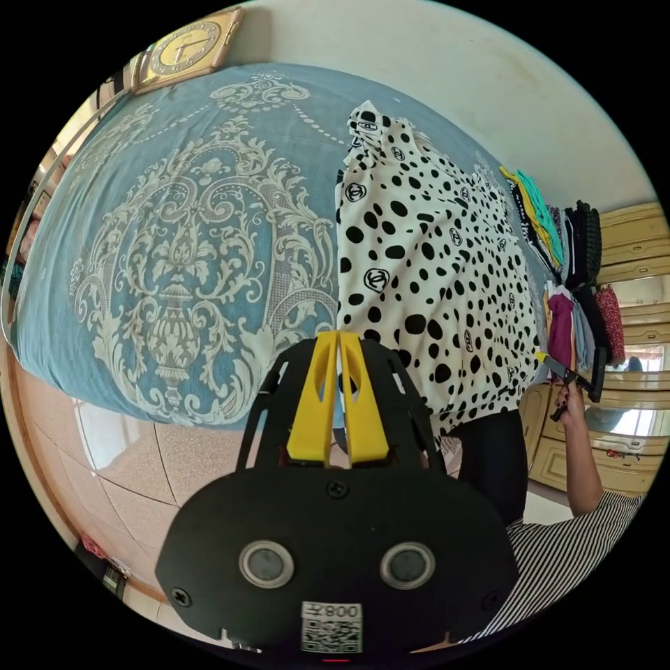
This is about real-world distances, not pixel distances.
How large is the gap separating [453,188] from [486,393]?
0.539 metres

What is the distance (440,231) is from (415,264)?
0.433 ft

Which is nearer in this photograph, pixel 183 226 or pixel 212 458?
pixel 183 226

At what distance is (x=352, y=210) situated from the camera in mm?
290

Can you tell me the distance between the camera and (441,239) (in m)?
0.357

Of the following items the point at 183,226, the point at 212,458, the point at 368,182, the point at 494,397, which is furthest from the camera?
the point at 212,458

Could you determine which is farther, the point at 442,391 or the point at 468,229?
the point at 468,229

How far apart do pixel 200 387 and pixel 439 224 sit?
21.29 inches

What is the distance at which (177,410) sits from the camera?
21.1 cm

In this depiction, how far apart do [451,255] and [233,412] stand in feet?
1.639

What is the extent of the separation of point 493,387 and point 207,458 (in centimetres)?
121.1

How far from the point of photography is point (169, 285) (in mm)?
212

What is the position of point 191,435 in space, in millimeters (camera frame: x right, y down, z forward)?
(-726, 473, 739)

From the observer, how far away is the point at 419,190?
1.155 feet

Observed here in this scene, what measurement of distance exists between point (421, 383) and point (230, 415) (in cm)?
29.4

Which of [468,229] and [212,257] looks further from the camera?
[468,229]

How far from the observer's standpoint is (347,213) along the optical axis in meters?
0.288

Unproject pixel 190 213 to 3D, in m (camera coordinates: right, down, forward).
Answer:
(-0.236, -0.202, 0.218)

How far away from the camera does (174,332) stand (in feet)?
0.703

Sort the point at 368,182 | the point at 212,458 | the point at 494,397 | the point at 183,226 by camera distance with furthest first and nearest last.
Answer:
1. the point at 212,458
2. the point at 494,397
3. the point at 368,182
4. the point at 183,226

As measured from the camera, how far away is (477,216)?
0.415m

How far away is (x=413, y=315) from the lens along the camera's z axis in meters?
0.313

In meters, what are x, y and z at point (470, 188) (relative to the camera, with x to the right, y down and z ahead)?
(0.409, -0.468, 0.403)
